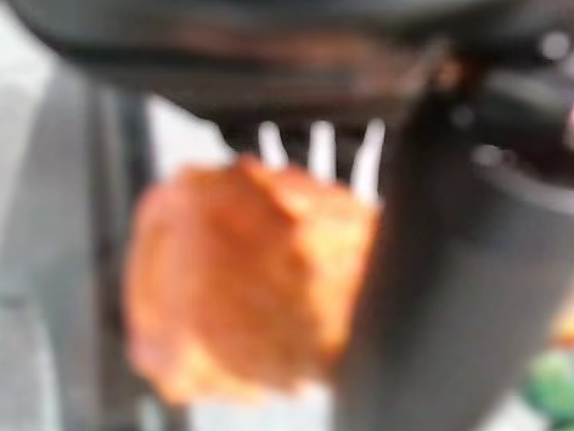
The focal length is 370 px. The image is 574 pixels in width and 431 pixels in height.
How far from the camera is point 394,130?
8.5 centimetres

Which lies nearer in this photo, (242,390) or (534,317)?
(534,317)

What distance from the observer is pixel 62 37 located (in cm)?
5.5

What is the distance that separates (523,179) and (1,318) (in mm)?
162

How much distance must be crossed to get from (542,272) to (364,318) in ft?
0.098

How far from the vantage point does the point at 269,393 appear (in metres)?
0.092

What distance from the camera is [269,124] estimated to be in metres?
0.095

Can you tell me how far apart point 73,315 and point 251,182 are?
88mm

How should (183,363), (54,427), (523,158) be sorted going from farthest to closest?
(54,427) → (183,363) → (523,158)

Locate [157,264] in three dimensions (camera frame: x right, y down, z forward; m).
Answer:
(-0.033, 0.013, 0.099)

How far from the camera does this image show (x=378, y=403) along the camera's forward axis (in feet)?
0.215

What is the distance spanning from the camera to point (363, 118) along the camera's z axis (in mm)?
81

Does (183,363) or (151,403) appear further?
(151,403)

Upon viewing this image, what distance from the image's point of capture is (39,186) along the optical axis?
156 millimetres

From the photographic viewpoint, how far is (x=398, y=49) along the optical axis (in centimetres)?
4.8

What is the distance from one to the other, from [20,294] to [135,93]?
113mm

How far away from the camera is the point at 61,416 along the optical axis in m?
0.128

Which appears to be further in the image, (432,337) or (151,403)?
(151,403)

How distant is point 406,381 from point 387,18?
0.183 ft

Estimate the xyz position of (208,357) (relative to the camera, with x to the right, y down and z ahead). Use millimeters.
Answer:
(-19, 35, 91)

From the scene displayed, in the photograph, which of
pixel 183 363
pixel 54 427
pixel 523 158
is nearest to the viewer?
pixel 523 158

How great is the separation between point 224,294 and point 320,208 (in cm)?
3.4

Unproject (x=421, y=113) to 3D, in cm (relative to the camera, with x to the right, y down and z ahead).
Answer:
(2.0, -1.5, 5.3)
